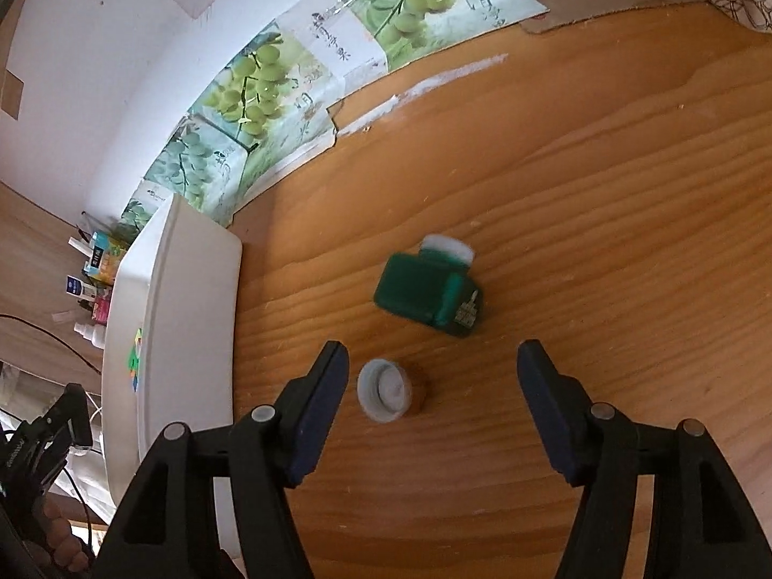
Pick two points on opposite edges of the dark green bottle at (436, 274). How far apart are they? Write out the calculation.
Actual span ≈ 3.8 cm
Edge pixels: (420, 322), (450, 238)
Span in the image = √((450 - 420)² + (322 - 238)²) = 89 px
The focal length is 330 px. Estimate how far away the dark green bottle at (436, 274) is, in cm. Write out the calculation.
Distance from the camera = focal length × actual span / span in the image = 330 × 3.8 / 89 = 14.1 cm
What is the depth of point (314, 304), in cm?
20.7
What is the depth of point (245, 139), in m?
0.339
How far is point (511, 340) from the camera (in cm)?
14.5
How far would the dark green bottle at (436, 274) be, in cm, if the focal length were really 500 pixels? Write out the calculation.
Distance from the camera = focal length × actual span / span in the image = 500 × 3.8 / 89 = 21.3 cm
